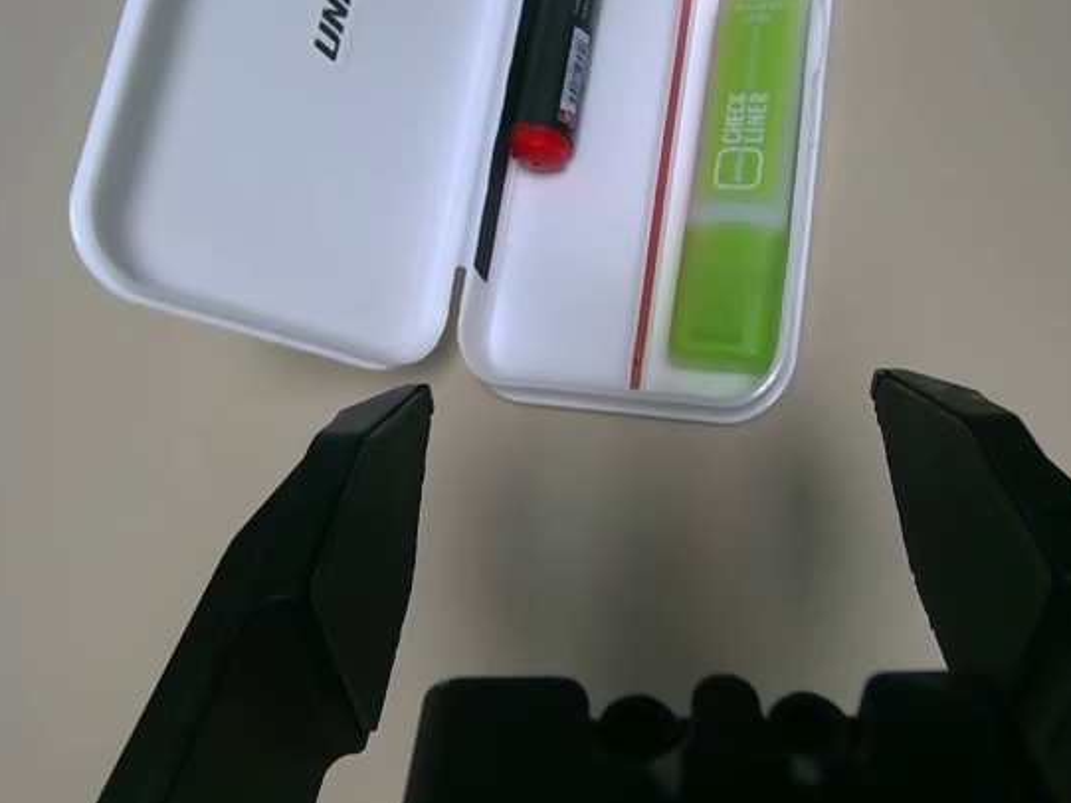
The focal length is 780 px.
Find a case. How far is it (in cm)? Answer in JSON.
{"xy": [272, 190], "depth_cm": 17.8}
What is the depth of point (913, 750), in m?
0.061
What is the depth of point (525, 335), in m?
0.209
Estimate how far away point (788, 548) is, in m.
0.182
